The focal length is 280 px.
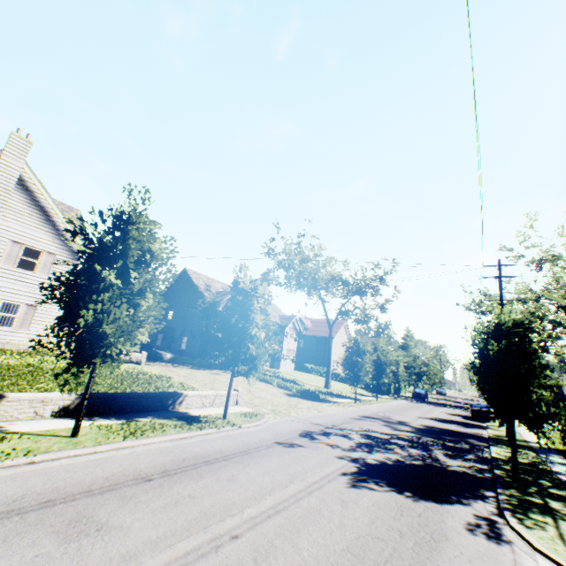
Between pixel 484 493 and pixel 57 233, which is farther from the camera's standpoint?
pixel 57 233

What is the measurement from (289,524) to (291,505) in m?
0.78

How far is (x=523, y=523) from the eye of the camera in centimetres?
677

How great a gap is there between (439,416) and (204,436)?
24382 mm

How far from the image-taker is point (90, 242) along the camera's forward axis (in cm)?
852

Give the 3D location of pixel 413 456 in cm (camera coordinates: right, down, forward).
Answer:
(530, 706, 1150)

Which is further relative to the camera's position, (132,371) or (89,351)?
(132,371)

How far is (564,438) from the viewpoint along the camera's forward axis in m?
18.5

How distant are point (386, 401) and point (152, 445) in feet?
96.8

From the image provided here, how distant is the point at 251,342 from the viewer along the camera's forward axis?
45.3 ft

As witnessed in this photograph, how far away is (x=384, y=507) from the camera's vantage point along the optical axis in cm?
671

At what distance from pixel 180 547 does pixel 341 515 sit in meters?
3.41

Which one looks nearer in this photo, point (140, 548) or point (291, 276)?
point (140, 548)

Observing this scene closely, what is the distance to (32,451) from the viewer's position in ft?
22.1

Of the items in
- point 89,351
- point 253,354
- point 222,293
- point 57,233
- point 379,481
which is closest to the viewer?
point 89,351

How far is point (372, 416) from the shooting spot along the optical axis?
20.2 meters

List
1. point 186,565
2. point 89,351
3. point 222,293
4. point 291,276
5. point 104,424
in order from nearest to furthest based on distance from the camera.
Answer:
point 186,565
point 89,351
point 104,424
point 222,293
point 291,276

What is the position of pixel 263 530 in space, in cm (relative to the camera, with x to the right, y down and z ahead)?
(-35, 449, 514)

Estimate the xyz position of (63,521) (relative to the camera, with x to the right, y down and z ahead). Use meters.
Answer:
(-3.58, 3.89, 4.61)

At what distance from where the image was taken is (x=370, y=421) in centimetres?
1827

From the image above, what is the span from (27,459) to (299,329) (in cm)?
4335

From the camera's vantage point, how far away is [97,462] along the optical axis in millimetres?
6938

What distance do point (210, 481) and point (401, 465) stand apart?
23.3 feet
